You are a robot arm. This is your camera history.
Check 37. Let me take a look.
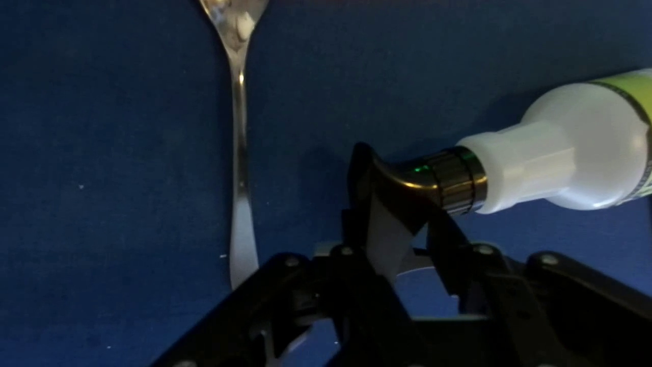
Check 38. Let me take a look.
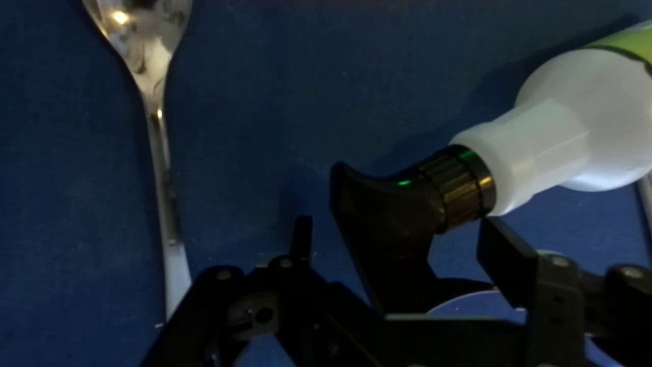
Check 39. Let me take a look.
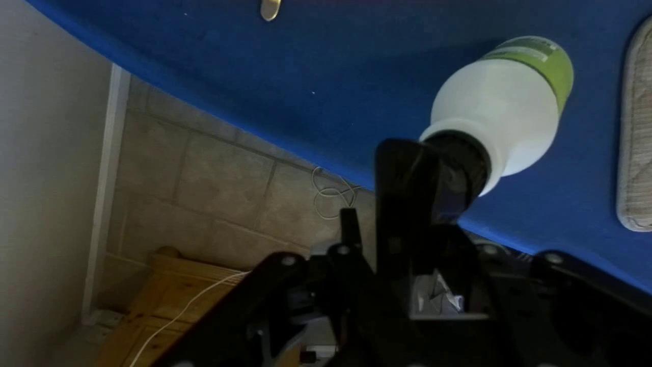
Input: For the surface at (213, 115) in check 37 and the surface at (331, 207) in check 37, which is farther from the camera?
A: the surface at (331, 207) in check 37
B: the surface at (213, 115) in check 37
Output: A
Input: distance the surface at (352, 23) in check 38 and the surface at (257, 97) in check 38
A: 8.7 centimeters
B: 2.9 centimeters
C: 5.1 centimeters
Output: C
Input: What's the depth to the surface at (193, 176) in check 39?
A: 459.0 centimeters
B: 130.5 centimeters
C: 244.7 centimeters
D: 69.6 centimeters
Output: B
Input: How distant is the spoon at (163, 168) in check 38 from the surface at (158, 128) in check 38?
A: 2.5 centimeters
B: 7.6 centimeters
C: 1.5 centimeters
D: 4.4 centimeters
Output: C
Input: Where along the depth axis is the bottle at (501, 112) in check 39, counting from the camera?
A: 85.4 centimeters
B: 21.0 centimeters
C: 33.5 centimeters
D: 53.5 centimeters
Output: B
